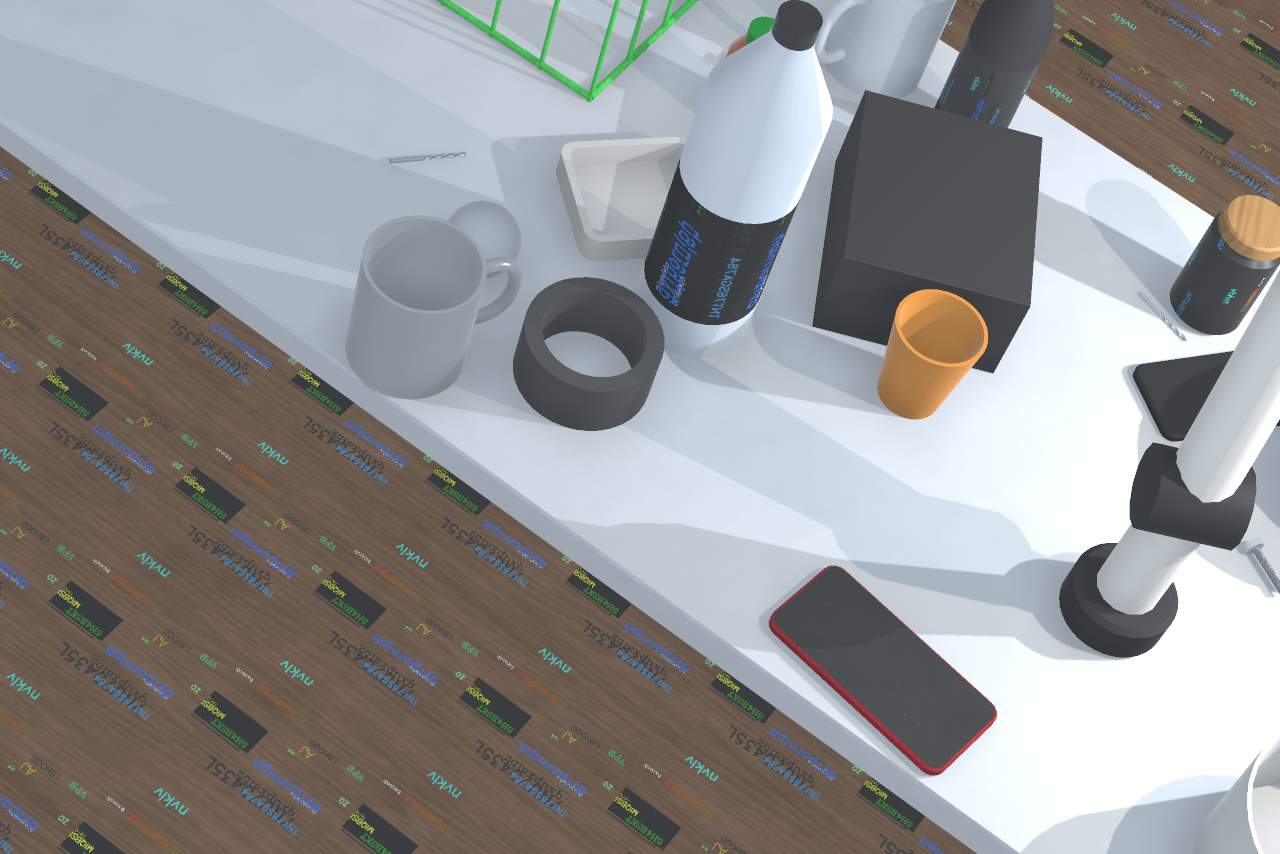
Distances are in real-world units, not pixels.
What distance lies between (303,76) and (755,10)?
39.0 centimetres

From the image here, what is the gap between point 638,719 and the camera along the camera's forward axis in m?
2.40

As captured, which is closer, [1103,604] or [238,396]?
[1103,604]

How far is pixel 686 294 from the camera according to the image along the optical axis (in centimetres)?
174.4

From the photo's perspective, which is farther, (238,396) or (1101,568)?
(238,396)

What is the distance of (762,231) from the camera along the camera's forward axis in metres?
1.69

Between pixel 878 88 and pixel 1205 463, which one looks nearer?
pixel 1205 463

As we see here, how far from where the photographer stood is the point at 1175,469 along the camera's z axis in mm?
1597

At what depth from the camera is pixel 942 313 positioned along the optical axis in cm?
179.0

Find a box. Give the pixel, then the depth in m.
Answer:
[929, 220], 1.810 m

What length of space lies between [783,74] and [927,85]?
0.45 meters

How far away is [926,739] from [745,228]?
0.37 metres

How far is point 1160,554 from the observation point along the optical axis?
1644 mm

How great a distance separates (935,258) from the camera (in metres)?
1.79

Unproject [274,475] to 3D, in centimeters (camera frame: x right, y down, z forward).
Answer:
(-36.9, 4.9, 246.9)

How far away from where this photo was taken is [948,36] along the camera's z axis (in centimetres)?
305.3

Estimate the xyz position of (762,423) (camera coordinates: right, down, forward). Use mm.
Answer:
(89, -3, 1776)

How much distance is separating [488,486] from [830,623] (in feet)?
0.84
